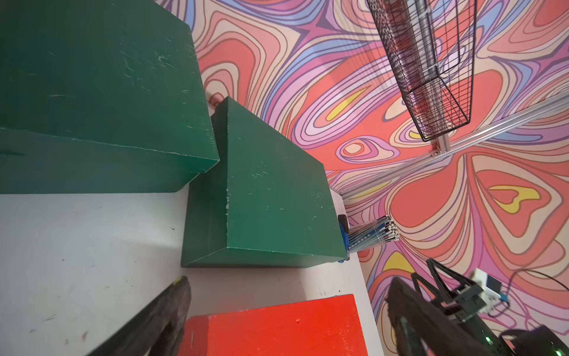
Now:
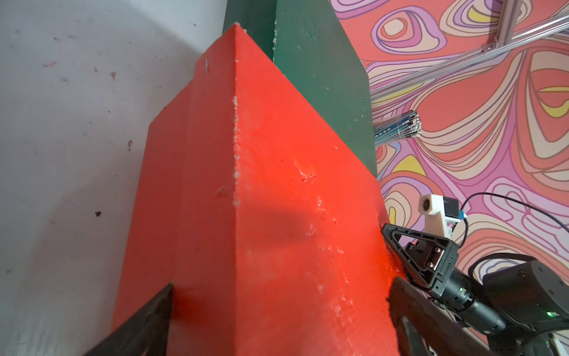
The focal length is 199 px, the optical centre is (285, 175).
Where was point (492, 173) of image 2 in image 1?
hidden
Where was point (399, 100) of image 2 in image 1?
[373, 196]
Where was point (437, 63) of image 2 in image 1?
[398, 165]
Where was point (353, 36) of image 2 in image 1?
[321, 157]
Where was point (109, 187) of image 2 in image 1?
out of view
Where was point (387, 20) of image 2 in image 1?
[346, 145]
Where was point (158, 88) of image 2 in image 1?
hidden
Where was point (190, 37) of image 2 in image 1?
[168, 244]
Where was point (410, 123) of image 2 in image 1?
[386, 230]
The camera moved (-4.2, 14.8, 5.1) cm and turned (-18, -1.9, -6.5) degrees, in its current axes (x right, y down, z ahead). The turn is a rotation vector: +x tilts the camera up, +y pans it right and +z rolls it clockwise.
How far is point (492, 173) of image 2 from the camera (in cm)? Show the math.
Same point in image 1: hidden, so can't triangulate
Estimated depth ≈ 61.4 cm
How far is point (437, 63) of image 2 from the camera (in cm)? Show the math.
Same point in image 1: (398, 165)
Lens distortion: small, but non-square pixels can throw off triangulation
Estimated depth ≈ 74.5 cm
